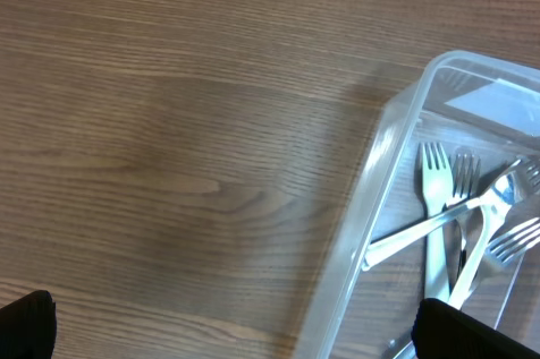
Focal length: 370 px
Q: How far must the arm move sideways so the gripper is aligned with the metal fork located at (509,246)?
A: Right: 0.241 m.
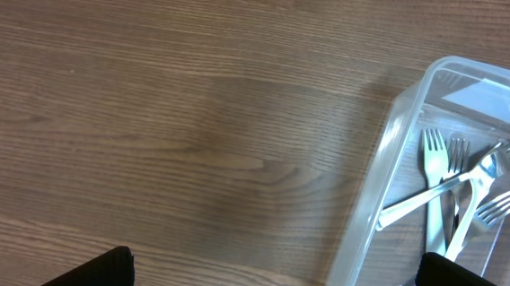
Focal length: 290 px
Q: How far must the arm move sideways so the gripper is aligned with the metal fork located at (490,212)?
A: Right: 0.238 m.
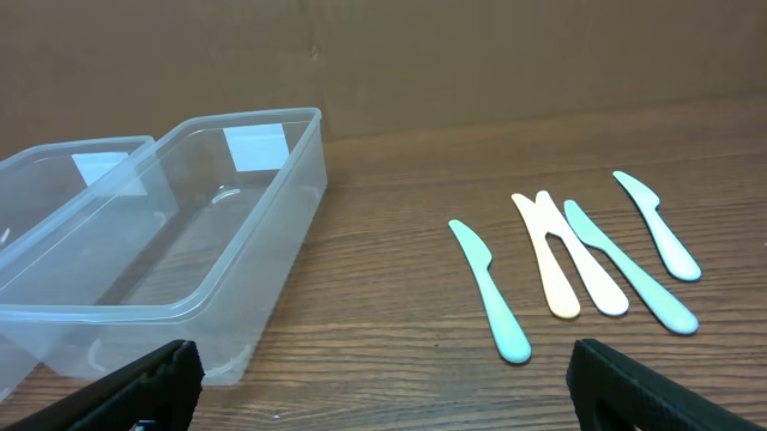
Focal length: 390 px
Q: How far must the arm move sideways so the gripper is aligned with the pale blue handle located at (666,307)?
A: Right: 0.212 m.
